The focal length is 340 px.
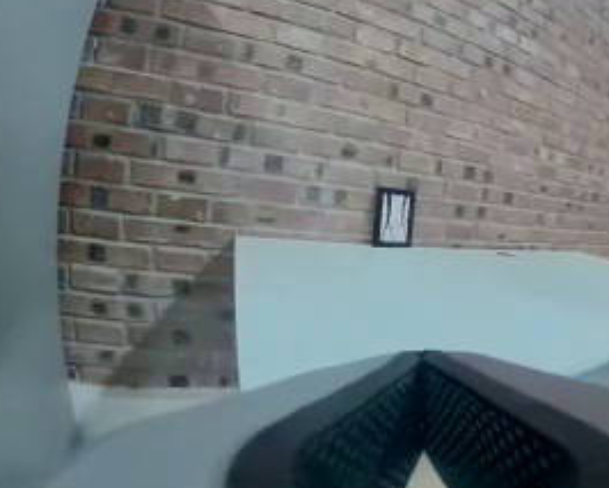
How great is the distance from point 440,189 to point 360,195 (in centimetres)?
24.3

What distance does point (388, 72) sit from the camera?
30.87 inches

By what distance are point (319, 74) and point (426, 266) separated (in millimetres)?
513

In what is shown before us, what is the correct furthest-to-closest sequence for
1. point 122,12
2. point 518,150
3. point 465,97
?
point 518,150 → point 465,97 → point 122,12

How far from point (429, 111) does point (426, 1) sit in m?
0.32

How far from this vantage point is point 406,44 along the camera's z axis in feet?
2.54

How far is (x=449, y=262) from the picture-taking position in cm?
78.2

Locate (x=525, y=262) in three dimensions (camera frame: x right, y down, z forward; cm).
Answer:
(61.0, 7.1, 84.1)

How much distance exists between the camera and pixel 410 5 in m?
0.75

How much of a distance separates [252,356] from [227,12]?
705 millimetres

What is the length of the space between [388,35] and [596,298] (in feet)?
2.64

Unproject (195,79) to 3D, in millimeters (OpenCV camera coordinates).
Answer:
(-249, -340, 710)

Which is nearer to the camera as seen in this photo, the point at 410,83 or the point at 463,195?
the point at 410,83

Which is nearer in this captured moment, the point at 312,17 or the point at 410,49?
the point at 312,17

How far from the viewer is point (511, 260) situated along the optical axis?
0.86m

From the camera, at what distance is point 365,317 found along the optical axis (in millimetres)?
462

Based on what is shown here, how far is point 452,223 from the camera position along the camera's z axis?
93.0cm

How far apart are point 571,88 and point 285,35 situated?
1.04m

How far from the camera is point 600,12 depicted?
0.87 m

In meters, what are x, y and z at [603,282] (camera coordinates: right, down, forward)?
(0.722, 0.129, 0.652)

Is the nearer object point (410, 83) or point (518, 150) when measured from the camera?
point (410, 83)

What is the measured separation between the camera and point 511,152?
0.92 meters

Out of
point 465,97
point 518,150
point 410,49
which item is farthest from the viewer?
point 518,150
